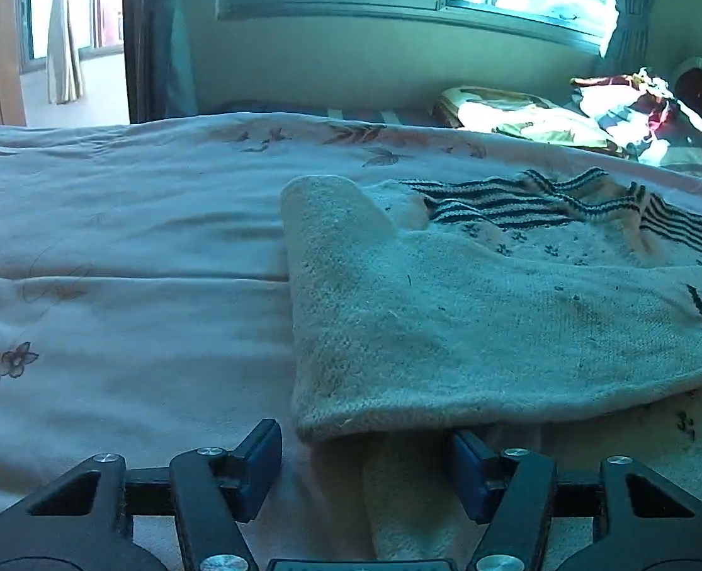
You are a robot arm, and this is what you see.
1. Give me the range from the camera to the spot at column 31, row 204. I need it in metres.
0.317 m
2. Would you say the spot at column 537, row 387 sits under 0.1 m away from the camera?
No
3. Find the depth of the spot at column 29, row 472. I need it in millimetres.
136 mm
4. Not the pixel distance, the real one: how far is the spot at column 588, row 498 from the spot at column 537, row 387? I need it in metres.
0.070 m
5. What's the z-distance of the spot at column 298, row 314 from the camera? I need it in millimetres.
194 mm
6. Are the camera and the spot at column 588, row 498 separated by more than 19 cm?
No
